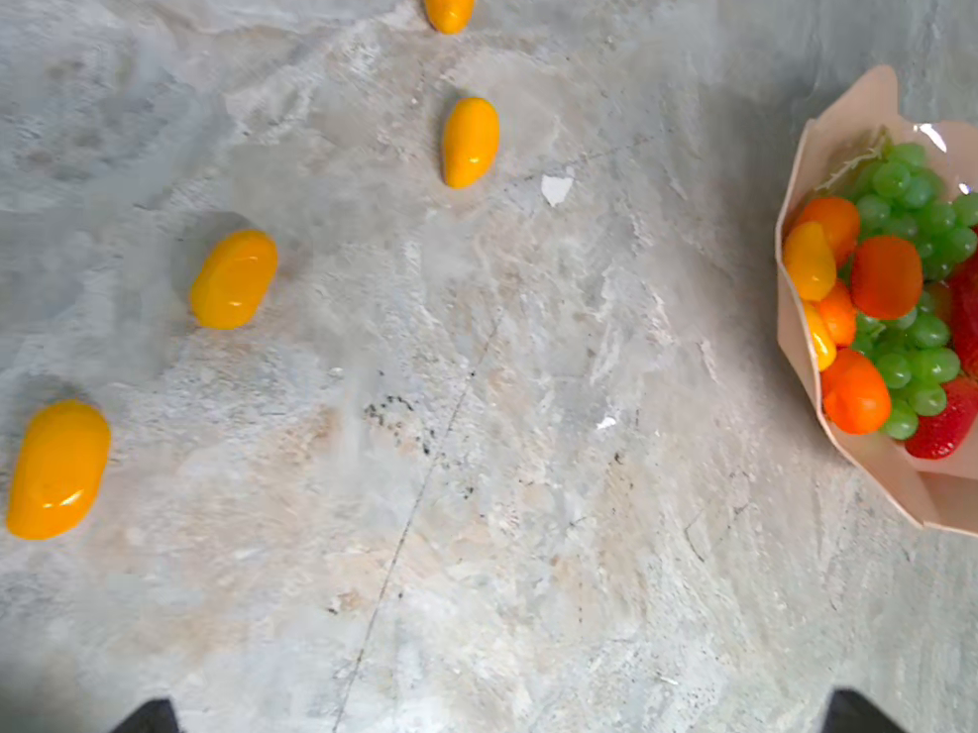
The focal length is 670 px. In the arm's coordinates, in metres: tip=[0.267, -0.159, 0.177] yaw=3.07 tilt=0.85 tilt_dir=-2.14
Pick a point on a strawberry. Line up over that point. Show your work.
Strawberry: at (938, 437)
Going straight down, the gripper lands at: (279, 604)
Gap right in the image ≈ 0.341 m
Gap up in the image ≈ 0.070 m
Image right, in the arm's axes = (cos(yaw), sin(yaw)) = (cos(3.07), sin(3.07)) = (-0.997, 0.072)
Image up, in the arm's axes = (-sin(yaw), cos(yaw)) = (-0.072, -0.997)
Move = gap right × image right + gap up × image up = 0.341 × (-0.997, 0.072) + 0.070 × (-0.072, -0.997) = (-0.345, -0.045) m
New position = tip + move = (0.267, -0.159) + (-0.345, -0.045) = (-0.078, -0.204) m
Distance to move = √((-0.345)² + (-0.045)²) = 0.348 m
Already lined up (within 0.02 m)? 0.348 ≥ 0.02, so no
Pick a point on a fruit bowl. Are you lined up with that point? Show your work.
Fruit bowl: at (951, 494)
Going straight down, the gripper lands at: (279, 604)
Gap right in the image ≈ 0.342 m
Gap up in the image ≈ 0.041 m
Image right, in the arm's axes = (cos(yaw), sin(yaw)) = (cos(3.07), sin(3.07)) = (-0.997, 0.072)
Image up, in the arm's axes = (-sin(yaw), cos(yaw)) = (-0.072, -0.997)
Move = gap right × image right + gap up × image up = 0.342 × (-0.997, 0.072) + 0.041 × (-0.072, -0.997) = (-0.344, -0.016) m
New position = tip + move = (0.267, -0.159) + (-0.344, -0.016) = (-0.077, -0.175) m
Distance to move = √((-0.344)² + (-0.016)²) = 0.344 m
Lined up (within 0.02 m)? 0.344 ≥ 0.02, so no
